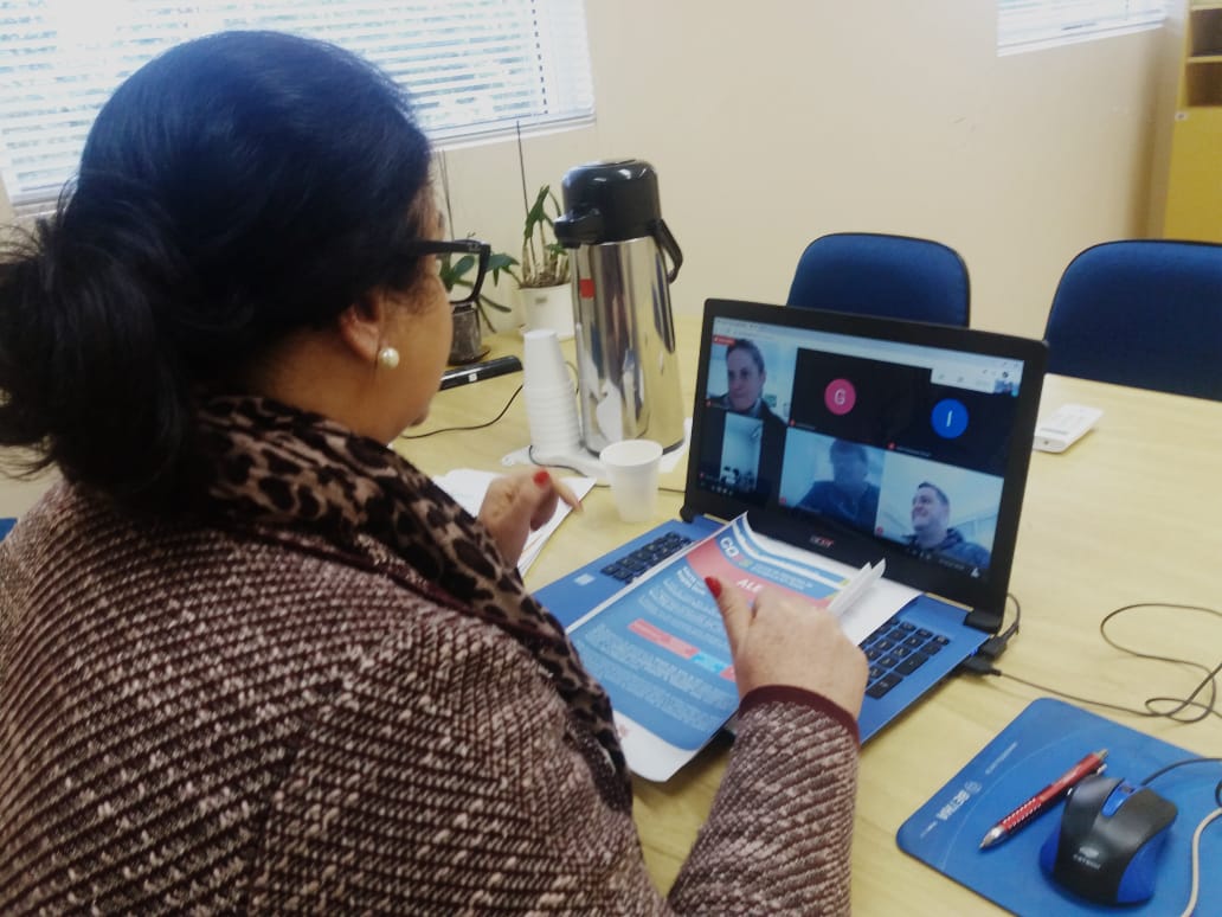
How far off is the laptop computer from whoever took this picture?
1.35 meters

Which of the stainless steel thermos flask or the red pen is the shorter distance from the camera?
the red pen

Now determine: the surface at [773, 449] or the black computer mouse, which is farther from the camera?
the surface at [773, 449]

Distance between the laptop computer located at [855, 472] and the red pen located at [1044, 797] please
0.40 meters

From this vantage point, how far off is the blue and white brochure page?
1.27 meters

